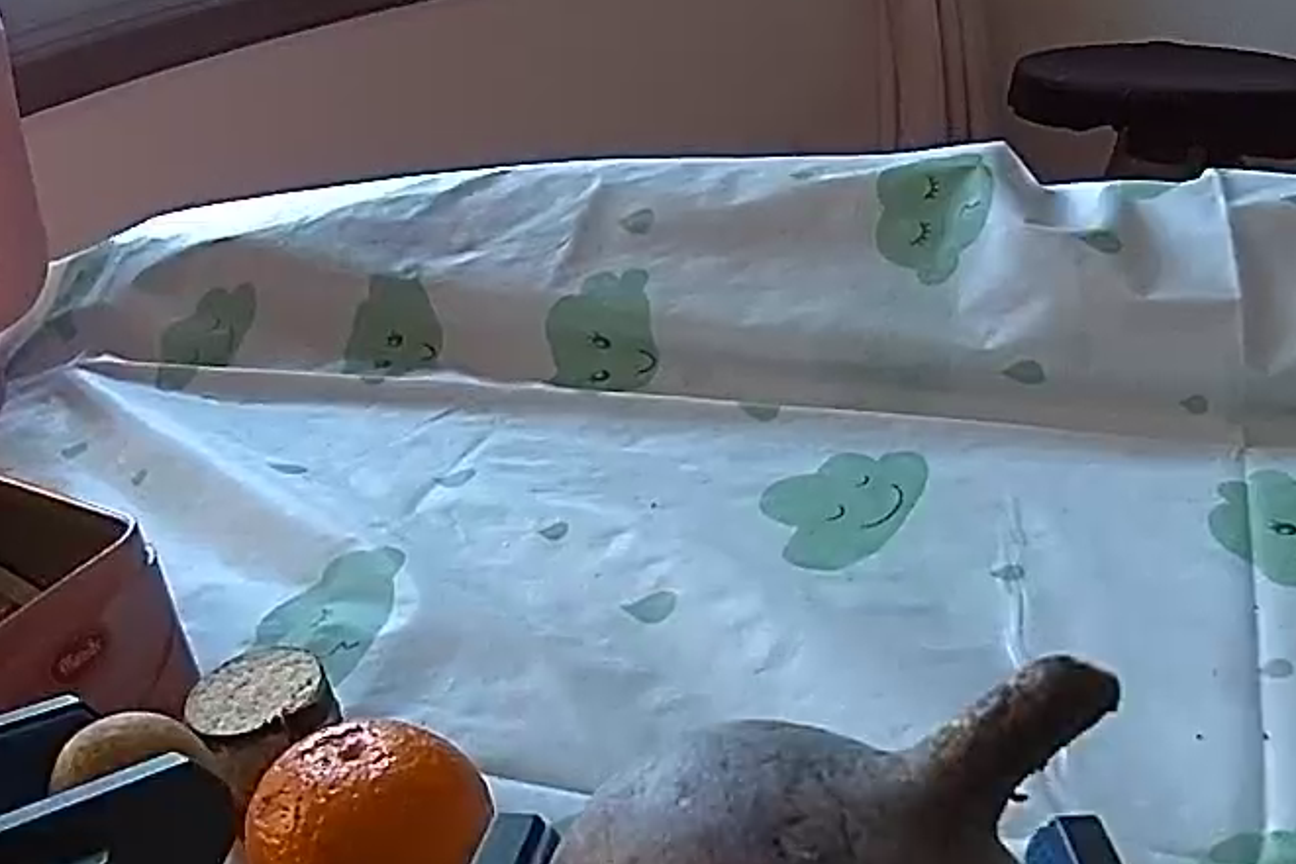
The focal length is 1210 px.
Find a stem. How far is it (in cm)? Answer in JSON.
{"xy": [998, 741], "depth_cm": 9.7}
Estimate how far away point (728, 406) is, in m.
0.398
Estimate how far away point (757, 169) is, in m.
0.443
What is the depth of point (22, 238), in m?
0.441
